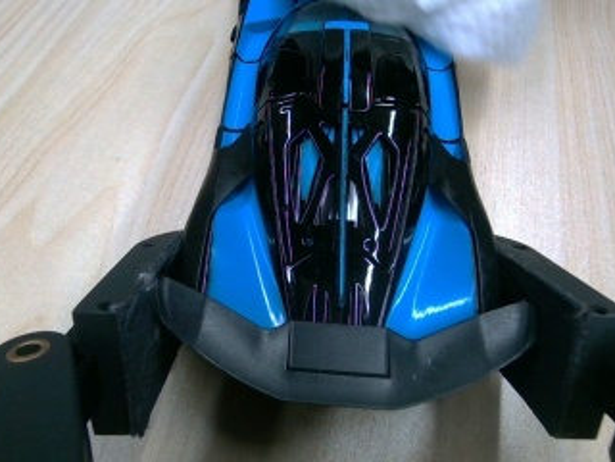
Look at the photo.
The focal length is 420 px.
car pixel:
344,174
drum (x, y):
Not visible
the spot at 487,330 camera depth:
0.068 metres
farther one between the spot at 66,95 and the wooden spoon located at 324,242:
Can't see any wooden spoon
